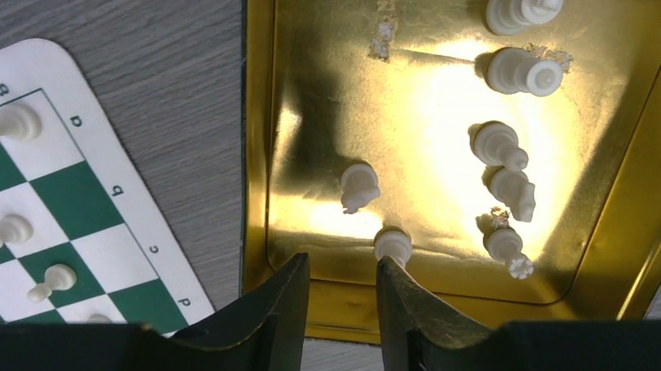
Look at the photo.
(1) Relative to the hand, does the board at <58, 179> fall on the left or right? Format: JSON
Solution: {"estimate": "left"}
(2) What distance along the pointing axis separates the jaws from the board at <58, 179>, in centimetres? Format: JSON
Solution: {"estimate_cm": 6.1}
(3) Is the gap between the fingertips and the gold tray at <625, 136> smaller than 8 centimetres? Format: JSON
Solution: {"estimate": false}
